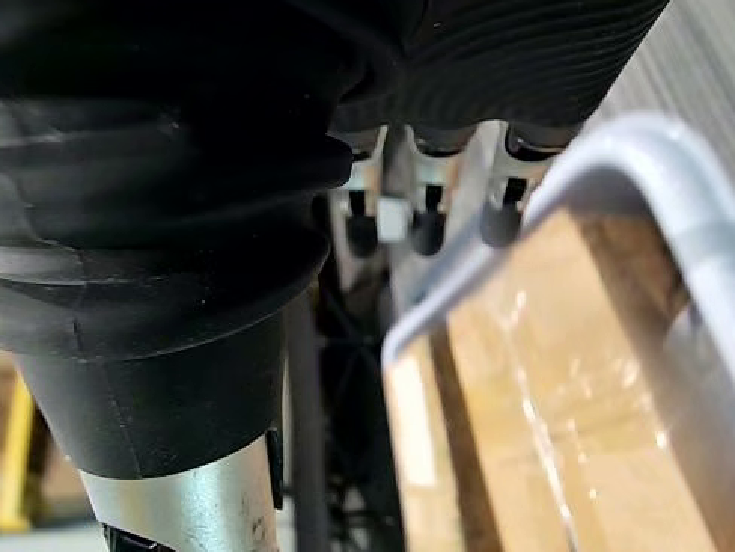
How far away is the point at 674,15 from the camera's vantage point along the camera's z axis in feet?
1.993

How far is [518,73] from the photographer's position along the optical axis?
84mm

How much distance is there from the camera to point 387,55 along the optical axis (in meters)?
0.066

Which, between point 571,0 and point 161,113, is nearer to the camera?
point 161,113

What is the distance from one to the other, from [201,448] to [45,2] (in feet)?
0.182

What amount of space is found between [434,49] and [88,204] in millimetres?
56

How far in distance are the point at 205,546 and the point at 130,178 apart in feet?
0.202

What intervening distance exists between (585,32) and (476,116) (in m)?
0.026

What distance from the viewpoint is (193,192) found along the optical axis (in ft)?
0.160

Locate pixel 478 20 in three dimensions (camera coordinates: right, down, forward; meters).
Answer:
(0.016, -0.037, 0.069)

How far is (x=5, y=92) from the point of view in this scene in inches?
1.66

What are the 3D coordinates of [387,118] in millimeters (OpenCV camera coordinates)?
(4, -33, 100)

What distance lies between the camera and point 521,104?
3.81 inches

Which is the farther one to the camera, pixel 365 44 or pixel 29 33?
pixel 365 44

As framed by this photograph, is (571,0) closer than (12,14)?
No

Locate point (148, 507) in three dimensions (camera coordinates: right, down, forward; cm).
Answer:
(-3.3, 3.5, 6.7)

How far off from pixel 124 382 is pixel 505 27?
0.074 m

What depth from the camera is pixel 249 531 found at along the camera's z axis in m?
0.079

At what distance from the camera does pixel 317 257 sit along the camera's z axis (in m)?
0.067

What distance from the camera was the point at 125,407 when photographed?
59 millimetres

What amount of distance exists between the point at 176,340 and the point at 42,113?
0.026 m
